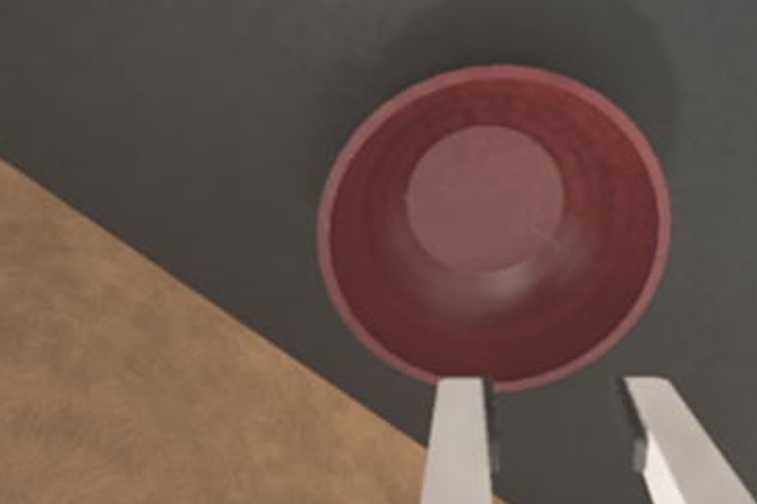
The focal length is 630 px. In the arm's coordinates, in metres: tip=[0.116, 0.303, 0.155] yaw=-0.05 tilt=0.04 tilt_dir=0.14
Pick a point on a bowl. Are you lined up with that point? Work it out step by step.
Bowl: at (494, 227)
Spot straight below the gripper: (493, 195)
Offset right in the picture ≈ 0.000 m
Offset up in the picture ≈ -0.010 m
Picture right, in the arm's axes = (cos(yaw), sin(yaw)) = (cos(-0.05), sin(-0.05)) = (0.999, -0.050)
Picture up, in the arm's axes = (-sin(yaw), cos(yaw)) = (0.050, 0.999)
Move = offset right × picture right + offset up × picture up = 0.000 × (0.999, -0.050) + (-0.010) × (0.050, 0.999) = (-0.001, -0.010) m
Goal = tip + move = (0.116, 0.303) + (-0.001, -0.010) = (0.115, 0.293) m
Distance to move = √((-0.001)² + (-0.010)²) = 0.010 m
Lined up (within 0.02 m)? 0.010 < 0.02, so yes
